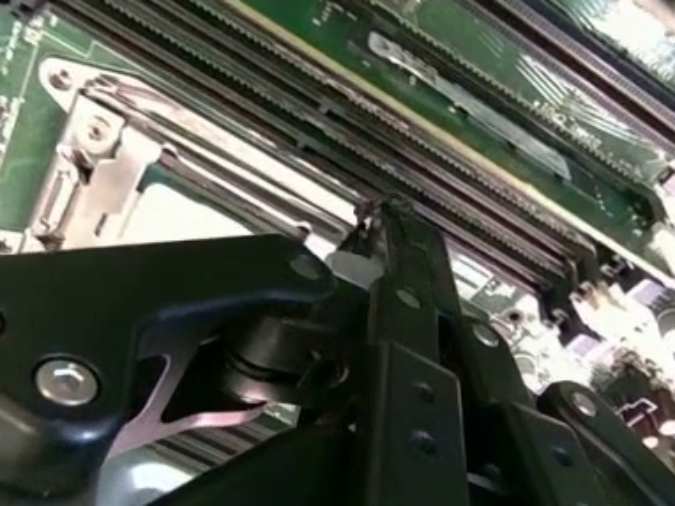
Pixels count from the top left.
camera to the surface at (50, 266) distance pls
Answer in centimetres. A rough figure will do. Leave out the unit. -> 9
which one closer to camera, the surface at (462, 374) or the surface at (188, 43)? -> surface at (462, 374)
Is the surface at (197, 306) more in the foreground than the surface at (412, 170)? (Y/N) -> Y
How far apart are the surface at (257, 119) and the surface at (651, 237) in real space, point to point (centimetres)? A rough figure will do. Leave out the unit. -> 9
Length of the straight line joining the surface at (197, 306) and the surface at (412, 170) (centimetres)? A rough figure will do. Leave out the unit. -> 8
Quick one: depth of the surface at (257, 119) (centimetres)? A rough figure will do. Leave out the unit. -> 16
